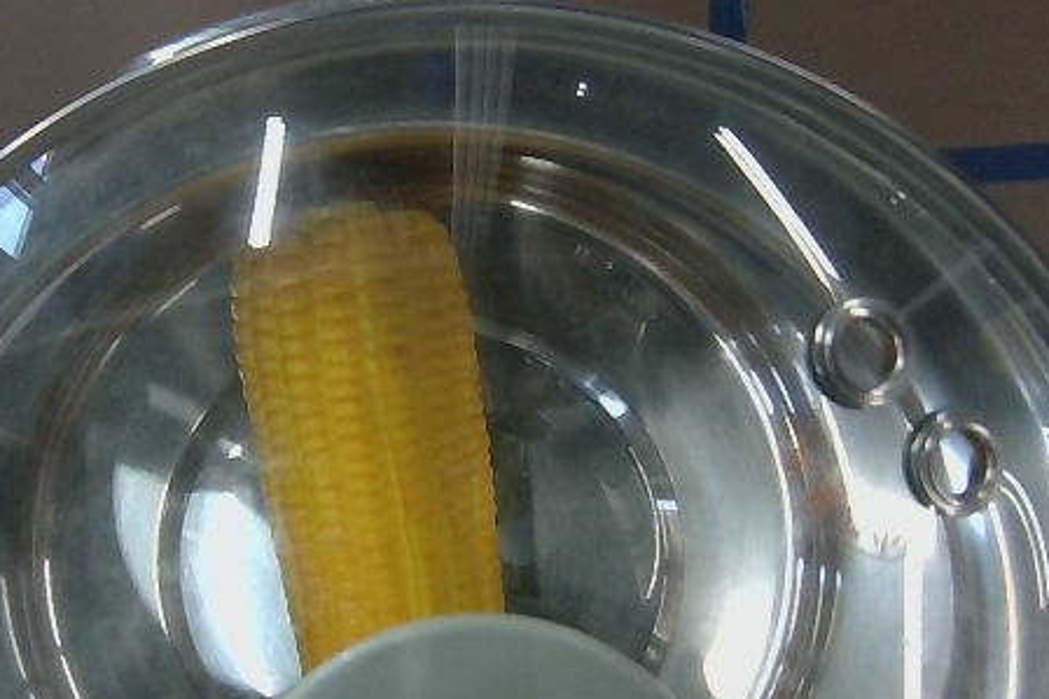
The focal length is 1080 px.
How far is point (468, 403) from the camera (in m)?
0.227
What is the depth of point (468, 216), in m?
0.222
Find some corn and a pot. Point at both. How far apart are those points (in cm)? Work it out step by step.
Corn: at (349, 309), depth ≈ 21.4 cm
Pot: at (811, 426), depth ≈ 22.9 cm
Difference across the image ≈ 10.0 cm
Depth difference = 22.9 − 21.4 = 1.5 cm
Distance = √(difference across the image² + depth difference²) = √(10.0² + 1.5²) = 10.1 cm
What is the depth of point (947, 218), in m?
0.176
